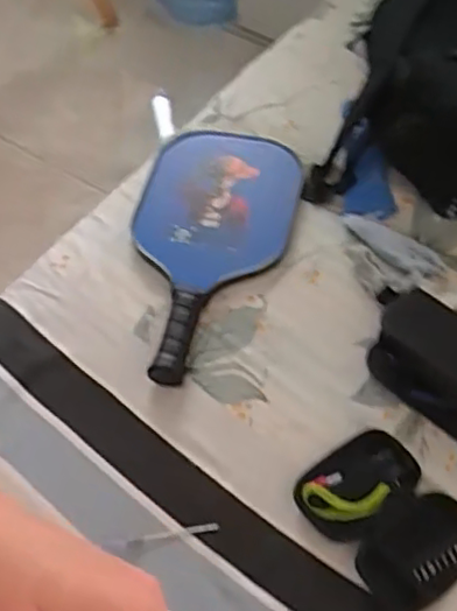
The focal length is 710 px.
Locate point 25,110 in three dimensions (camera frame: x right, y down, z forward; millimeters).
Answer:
(-438, -422, 1780)

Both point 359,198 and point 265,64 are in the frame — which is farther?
point 265,64

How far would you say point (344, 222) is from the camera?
932 millimetres

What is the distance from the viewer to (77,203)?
160.3cm

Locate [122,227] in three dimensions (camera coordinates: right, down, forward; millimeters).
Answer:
(-127, -93, 966)

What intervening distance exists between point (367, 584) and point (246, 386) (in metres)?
0.261

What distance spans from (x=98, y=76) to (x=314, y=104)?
35.99 inches

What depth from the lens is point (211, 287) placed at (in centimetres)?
87.3

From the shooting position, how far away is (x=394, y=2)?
1.157 m

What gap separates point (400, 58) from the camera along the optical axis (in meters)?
1.034

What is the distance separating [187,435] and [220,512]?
3.85 inches

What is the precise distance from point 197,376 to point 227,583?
0.791 ft

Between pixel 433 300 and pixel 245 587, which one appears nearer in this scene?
pixel 245 587

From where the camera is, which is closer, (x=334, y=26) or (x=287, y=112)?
(x=287, y=112)

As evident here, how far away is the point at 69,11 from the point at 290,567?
1.629 metres

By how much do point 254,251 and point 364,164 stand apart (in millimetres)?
214

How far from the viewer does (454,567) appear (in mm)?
628

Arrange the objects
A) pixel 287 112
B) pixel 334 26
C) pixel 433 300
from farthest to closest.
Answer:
pixel 334 26 → pixel 287 112 → pixel 433 300

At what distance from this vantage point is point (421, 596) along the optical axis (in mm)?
618

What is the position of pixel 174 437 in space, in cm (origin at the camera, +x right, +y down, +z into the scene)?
(-5.6, 14.3, 76.3)

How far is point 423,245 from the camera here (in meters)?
0.892

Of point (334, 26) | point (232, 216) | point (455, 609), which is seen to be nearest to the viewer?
point (455, 609)

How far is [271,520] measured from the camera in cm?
69.3
